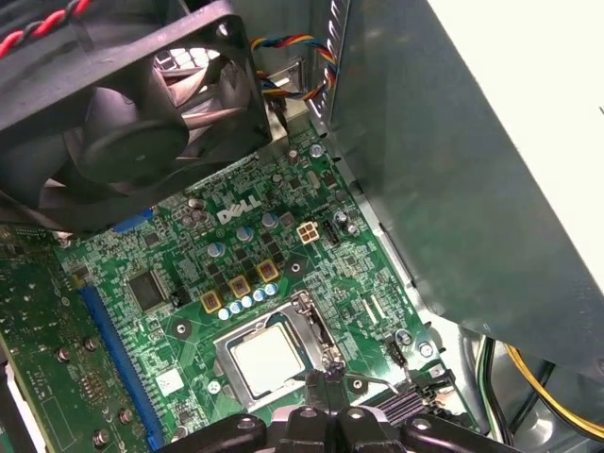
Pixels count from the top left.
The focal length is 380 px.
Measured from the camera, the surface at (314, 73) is 18.1 centimeters away.
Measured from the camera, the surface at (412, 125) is 12.3 centimeters away.
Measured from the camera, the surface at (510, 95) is 8.1 centimeters away.
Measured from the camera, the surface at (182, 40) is 8.3 centimeters away.
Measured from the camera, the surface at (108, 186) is 15.2 centimeters away.
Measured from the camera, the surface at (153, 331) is 21.7 centimeters away.
